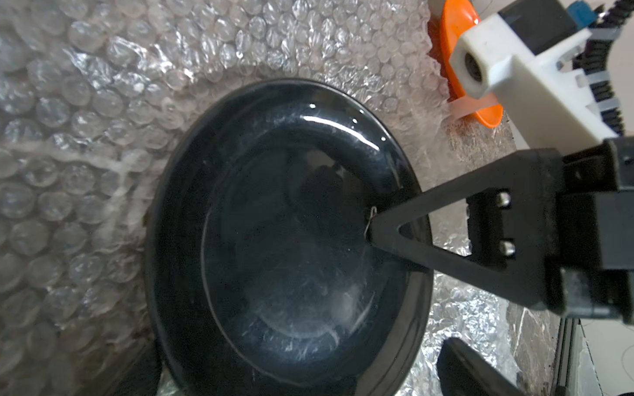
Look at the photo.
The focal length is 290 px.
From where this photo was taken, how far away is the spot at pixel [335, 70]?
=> ~193 millimetres
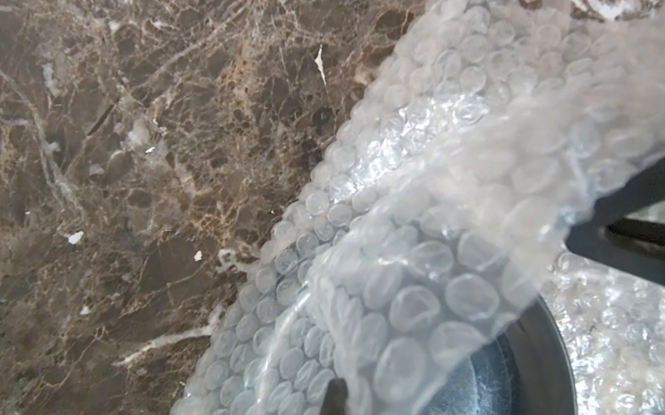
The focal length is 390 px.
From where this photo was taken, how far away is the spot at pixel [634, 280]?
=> ~176 millimetres
